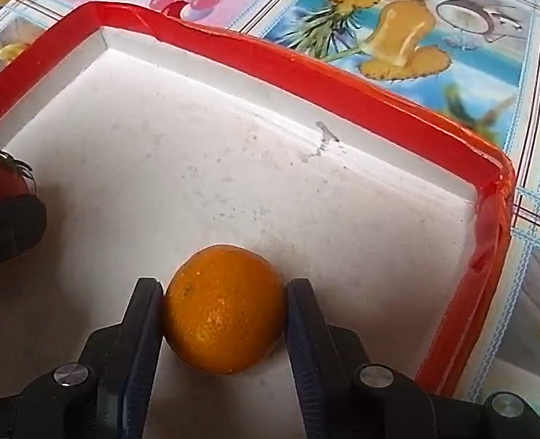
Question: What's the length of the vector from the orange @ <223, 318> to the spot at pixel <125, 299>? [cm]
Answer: about 5.0 cm

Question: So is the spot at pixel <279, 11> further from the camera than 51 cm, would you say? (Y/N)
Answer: N

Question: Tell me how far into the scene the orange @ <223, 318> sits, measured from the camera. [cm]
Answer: about 10.5 cm

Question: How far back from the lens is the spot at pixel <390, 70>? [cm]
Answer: about 18.5 cm

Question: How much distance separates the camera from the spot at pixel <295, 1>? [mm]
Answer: about 213 mm

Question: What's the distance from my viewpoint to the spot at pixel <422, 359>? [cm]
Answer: about 12.4 cm

